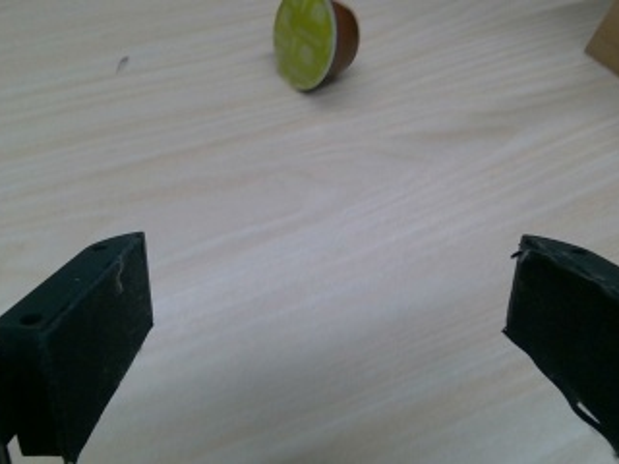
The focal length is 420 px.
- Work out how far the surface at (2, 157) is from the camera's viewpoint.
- About 8.4 inches from the camera.
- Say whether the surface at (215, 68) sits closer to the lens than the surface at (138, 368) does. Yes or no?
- No.
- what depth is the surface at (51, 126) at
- Depth: 8.9 inches.
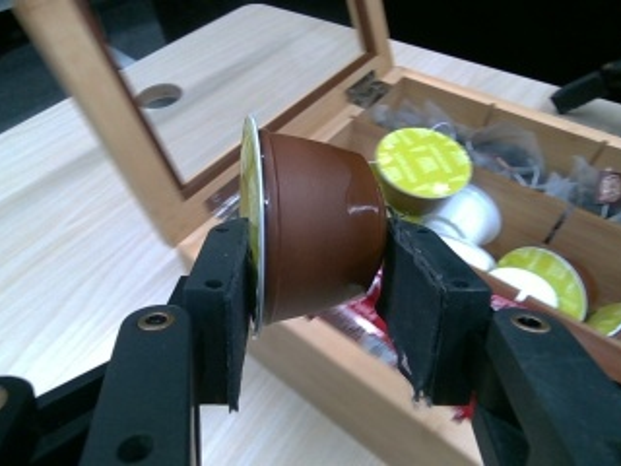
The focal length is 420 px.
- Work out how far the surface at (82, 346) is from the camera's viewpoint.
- About 10.2 inches from the camera.
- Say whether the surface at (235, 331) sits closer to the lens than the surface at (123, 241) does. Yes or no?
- Yes.
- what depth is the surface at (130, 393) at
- Depth: 2.1 inches.
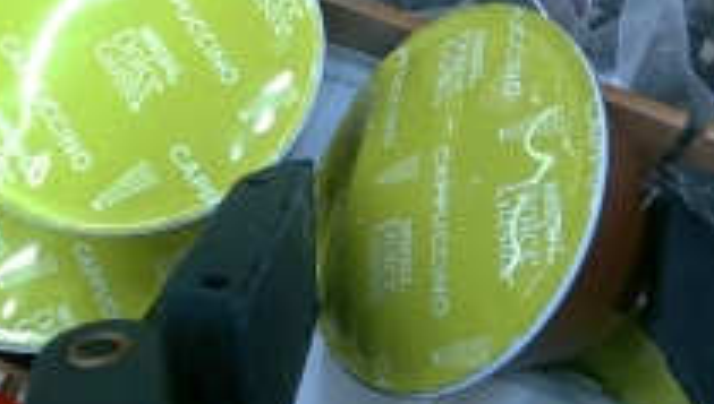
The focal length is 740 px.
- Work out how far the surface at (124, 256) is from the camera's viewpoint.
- About 4.7 inches from the camera.
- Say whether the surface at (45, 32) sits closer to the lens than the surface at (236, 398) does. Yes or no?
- No.
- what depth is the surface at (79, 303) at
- Depth: 4.6 inches.
